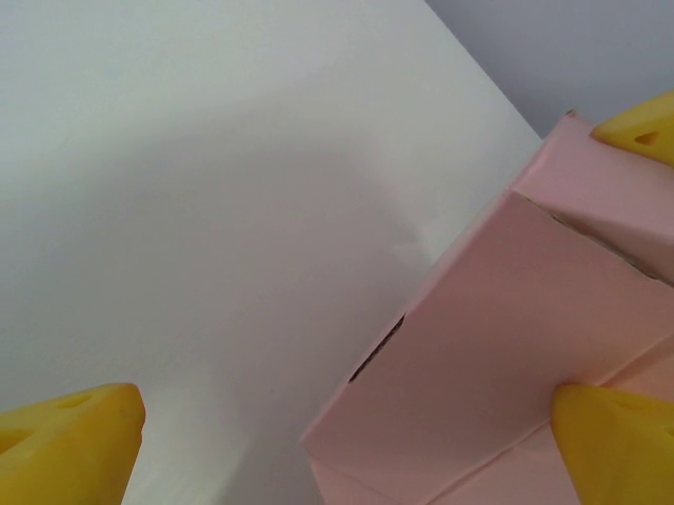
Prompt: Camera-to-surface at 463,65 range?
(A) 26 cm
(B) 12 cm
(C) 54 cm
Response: C

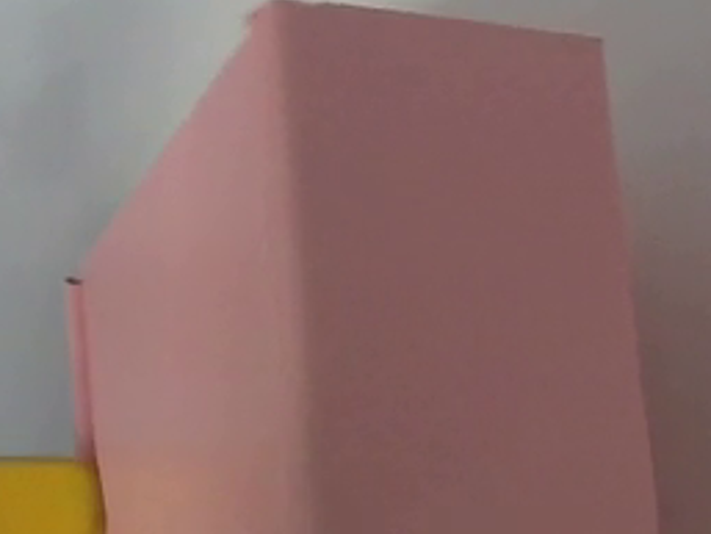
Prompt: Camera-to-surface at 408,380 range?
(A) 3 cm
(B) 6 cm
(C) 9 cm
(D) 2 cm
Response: C

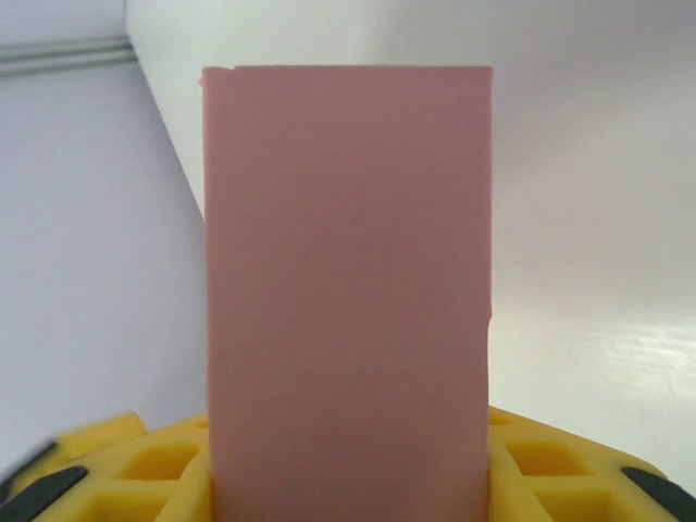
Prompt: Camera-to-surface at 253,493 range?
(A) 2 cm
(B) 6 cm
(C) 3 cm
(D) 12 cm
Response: B

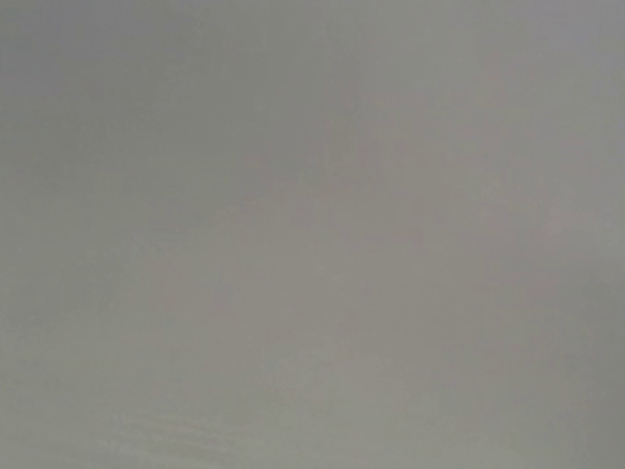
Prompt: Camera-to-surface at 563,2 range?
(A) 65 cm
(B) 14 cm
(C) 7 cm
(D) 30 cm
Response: D

